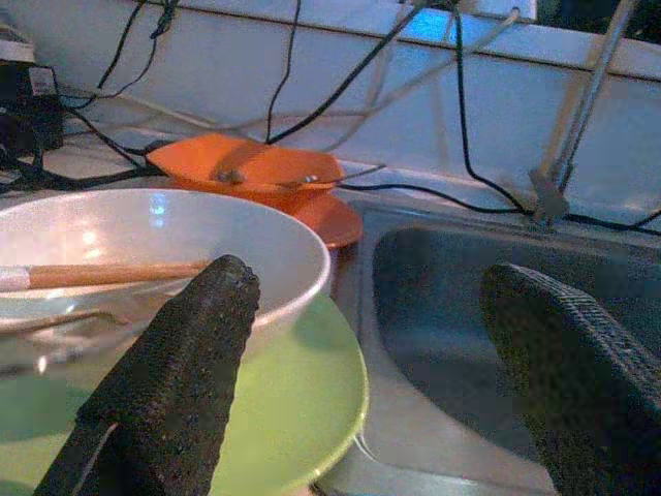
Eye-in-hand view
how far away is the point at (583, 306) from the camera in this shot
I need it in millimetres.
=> 72 mm
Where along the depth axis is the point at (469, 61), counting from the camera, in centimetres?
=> 49.1 cm
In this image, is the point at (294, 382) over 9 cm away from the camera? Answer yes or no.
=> yes
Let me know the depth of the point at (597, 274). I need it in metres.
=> 0.502 m
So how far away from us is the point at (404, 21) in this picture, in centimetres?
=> 46.4 cm
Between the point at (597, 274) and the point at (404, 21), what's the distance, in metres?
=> 0.375 m
